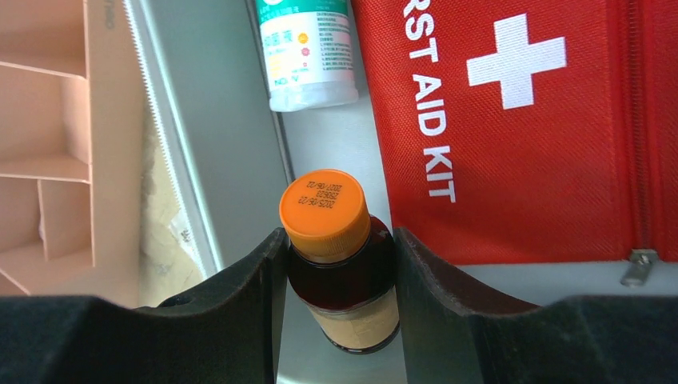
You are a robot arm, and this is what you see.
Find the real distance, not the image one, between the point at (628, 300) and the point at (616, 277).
16.3cm
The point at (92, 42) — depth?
22.9cm
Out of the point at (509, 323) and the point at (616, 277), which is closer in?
the point at (509, 323)
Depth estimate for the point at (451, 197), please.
16.6cm
